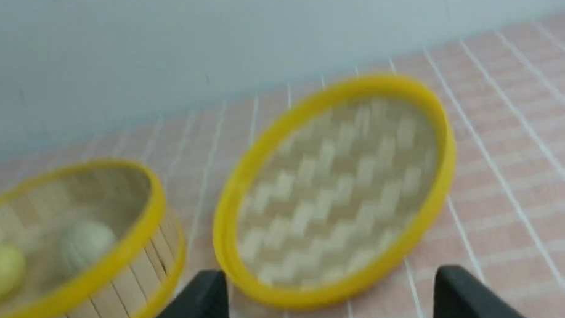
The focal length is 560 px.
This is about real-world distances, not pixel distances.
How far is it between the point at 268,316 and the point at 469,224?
175 millimetres

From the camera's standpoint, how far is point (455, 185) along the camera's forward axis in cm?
48.8

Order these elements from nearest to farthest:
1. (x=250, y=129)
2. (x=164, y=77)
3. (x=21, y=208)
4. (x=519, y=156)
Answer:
(x=519, y=156) < (x=21, y=208) < (x=250, y=129) < (x=164, y=77)

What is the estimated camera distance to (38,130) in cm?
84.9

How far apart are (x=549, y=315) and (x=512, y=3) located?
50.0 centimetres

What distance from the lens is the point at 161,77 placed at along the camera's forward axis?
796mm

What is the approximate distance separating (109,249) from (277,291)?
153 mm

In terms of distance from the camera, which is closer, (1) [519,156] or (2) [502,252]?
(2) [502,252]

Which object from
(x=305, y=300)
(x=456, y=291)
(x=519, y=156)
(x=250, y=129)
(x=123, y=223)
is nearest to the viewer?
(x=456, y=291)

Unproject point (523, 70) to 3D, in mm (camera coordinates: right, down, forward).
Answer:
(276, -101, 634)

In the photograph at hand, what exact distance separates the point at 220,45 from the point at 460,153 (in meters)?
0.38

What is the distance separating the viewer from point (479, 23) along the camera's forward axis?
0.74m

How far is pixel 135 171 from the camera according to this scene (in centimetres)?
55.7

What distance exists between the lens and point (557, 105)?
21.64 inches

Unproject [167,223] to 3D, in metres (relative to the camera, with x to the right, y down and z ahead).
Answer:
(-0.100, 0.056, 0.494)

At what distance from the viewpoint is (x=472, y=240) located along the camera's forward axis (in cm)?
42.4

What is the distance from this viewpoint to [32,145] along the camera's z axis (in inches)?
33.93

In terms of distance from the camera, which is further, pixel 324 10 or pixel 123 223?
pixel 324 10

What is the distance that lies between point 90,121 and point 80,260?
1.337ft

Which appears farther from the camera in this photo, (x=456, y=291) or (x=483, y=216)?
(x=483, y=216)

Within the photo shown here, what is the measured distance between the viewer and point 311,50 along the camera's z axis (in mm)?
767

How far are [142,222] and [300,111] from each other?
18.5cm

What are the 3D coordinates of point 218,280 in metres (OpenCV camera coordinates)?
(-0.013, 0.024, 0.111)
